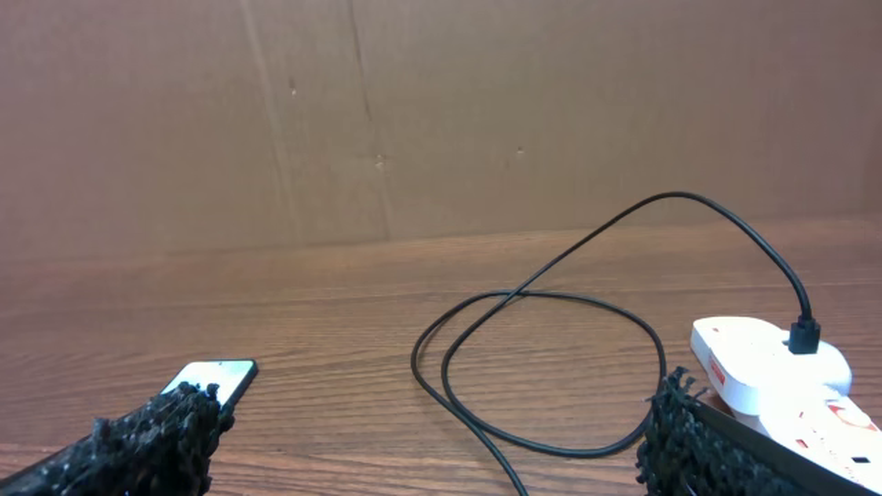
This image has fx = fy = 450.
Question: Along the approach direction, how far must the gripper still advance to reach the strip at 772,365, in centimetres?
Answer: 15cm

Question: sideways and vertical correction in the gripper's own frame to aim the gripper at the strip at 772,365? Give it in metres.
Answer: 0.20m to the right, 0.11m down

